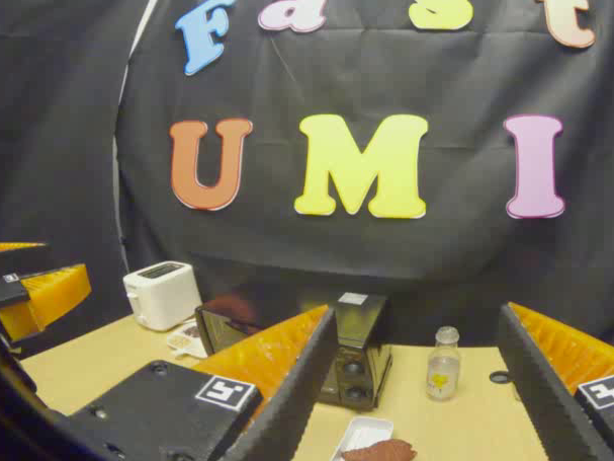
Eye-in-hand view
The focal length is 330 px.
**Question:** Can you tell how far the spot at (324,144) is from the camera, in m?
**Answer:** Roughly 0.863 m

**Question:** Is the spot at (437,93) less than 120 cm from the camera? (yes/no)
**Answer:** Yes

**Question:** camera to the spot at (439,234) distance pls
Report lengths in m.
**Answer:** Roughly 0.772 m

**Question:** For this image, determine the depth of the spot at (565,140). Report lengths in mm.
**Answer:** Roughly 590 mm

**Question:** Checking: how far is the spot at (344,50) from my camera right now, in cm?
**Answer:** Roughly 79.2 cm

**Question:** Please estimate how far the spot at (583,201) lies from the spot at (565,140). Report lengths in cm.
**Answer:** Roughly 19.2 cm

